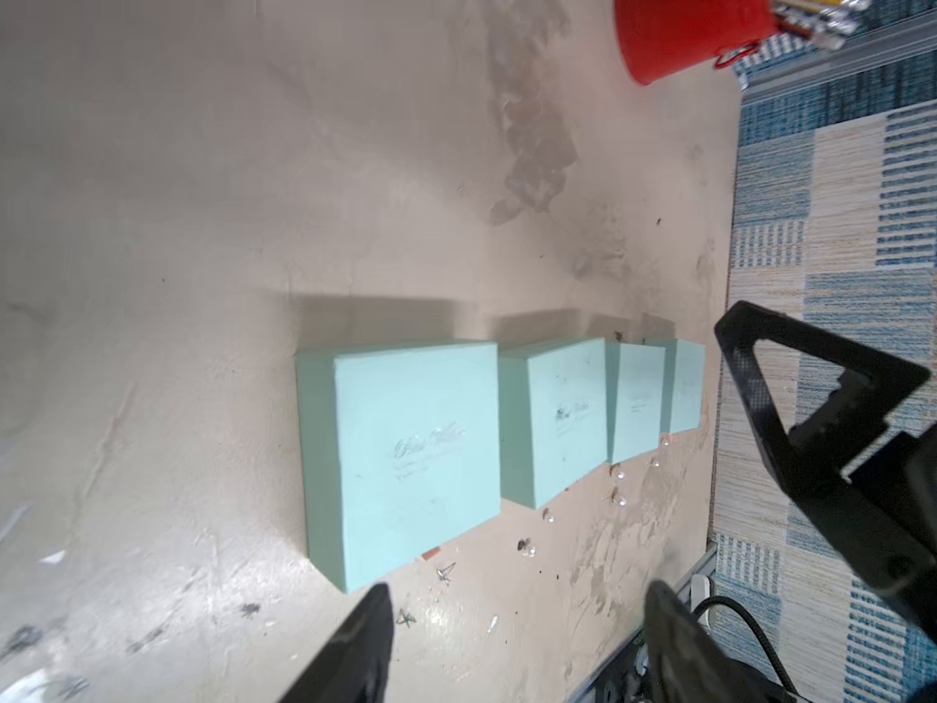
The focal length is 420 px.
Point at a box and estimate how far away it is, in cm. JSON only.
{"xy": [399, 423], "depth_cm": 18.1}
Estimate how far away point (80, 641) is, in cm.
13.0
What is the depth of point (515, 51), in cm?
26.8
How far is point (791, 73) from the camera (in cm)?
64.3
